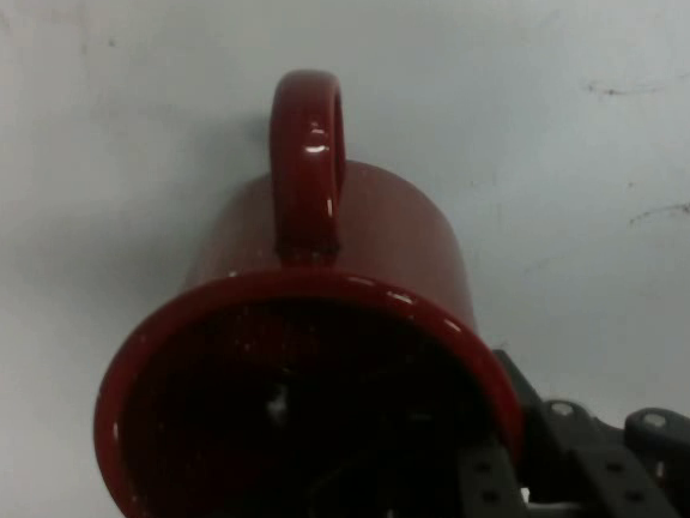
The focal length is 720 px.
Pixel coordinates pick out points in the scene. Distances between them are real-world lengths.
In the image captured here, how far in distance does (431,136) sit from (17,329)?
17.5 cm

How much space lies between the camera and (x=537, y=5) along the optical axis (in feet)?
0.737

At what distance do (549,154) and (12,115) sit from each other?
0.183 m

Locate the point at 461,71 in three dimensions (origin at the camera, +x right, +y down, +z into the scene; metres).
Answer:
(0.038, -0.061, 0.234)

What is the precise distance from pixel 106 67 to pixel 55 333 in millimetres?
106

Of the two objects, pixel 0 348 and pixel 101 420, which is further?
pixel 0 348

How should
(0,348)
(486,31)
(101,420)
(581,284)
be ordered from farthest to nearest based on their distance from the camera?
(0,348) > (581,284) > (486,31) > (101,420)

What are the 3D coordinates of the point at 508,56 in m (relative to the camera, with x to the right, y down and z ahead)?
(0.052, -0.065, 0.231)

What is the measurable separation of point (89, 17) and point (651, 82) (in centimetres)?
18.2

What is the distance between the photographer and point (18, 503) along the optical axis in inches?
12.53

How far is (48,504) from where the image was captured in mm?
317

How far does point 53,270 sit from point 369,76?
5.43 inches

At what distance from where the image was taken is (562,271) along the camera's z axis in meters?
0.256

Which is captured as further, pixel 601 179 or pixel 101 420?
pixel 601 179

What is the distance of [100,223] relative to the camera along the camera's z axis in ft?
0.870

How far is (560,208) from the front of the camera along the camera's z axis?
9.75 inches

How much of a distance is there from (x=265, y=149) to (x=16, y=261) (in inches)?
4.14

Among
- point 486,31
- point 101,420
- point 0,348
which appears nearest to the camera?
point 101,420

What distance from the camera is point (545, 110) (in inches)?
9.29

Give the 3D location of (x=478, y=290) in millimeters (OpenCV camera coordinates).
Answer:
(48, 12, 262)

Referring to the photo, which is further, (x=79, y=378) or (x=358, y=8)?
(x=79, y=378)

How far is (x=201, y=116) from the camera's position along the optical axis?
247 mm

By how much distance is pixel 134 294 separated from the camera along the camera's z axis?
27.5cm
